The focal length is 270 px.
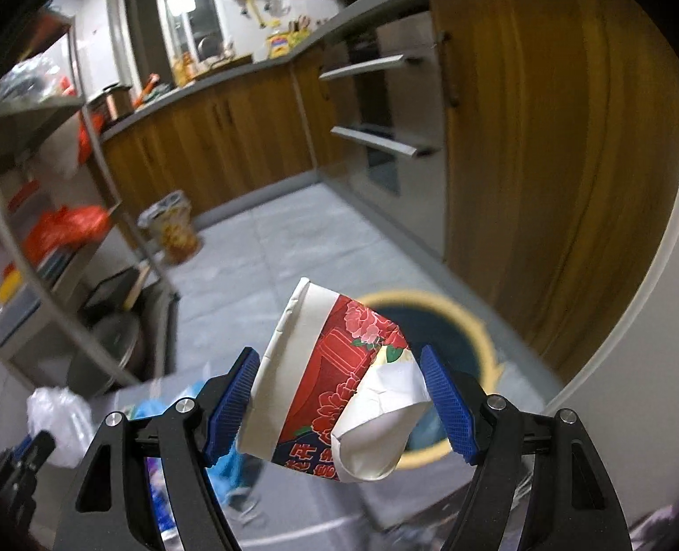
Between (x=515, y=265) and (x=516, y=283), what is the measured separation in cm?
3.8

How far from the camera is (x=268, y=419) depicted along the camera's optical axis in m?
0.097

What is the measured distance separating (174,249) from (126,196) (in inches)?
19.32

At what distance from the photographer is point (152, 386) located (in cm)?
39.1

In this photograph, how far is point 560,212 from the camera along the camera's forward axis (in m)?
0.292

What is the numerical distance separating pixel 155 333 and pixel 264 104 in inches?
46.54

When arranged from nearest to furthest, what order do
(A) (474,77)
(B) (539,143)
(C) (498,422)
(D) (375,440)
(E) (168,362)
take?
(C) (498,422), (D) (375,440), (B) (539,143), (A) (474,77), (E) (168,362)

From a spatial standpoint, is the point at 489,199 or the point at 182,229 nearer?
the point at 489,199

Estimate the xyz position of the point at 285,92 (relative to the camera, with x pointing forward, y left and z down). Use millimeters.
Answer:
(1170, 286, -961)

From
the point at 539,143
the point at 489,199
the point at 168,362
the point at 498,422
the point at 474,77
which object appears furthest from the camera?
the point at 168,362

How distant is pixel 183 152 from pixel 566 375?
167.8cm

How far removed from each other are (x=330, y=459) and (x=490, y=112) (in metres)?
0.485

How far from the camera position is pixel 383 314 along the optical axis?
1.408 ft

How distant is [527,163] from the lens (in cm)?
31.4

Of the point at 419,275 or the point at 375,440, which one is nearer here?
the point at 375,440

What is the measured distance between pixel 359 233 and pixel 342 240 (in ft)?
0.245

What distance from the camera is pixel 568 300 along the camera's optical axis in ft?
1.063

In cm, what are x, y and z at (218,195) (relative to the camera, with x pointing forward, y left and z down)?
(135.6, 66.8, -44.2)

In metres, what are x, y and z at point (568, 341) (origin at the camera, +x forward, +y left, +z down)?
(0.339, -0.400, 0.114)

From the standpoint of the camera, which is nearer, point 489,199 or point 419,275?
point 489,199

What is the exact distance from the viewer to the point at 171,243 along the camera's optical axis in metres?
1.105

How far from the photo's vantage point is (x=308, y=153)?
1427 millimetres

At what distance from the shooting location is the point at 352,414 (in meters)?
0.096
